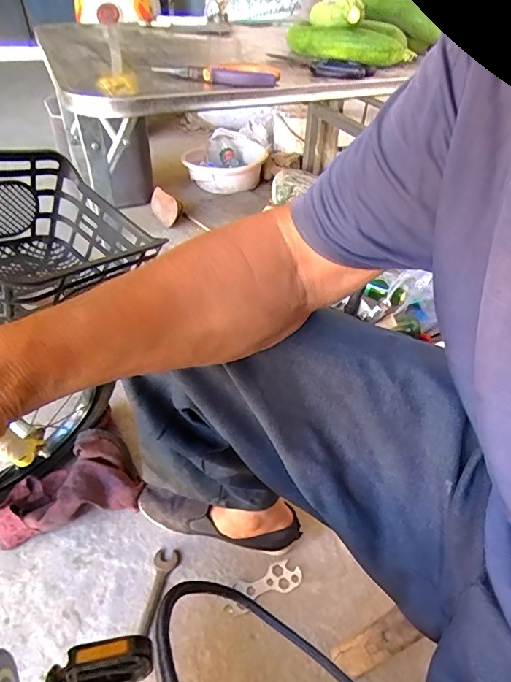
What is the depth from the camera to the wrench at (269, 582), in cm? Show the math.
Opposite edges: (224, 607), (301, 570)
Real size across the view ≈ 12.6 cm
Size in the image = √((301 - 224)² + (607 - 570)²) = 85 px
Focal length ≈ 420 px
Depth = focal length · real size / size in the image = 420 · 12.6 / 85 = 62.3 cm
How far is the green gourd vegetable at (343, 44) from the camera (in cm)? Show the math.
Opposite edges: (286, 35), (414, 53)
Real size across the view ≈ 22.7 cm
Size in the image = √((414 - 286)² + (53 - 35)²) = 129 px
Depth = focal length · real size / size in the image = 420 · 22.7 / 129 = 73.9 cm
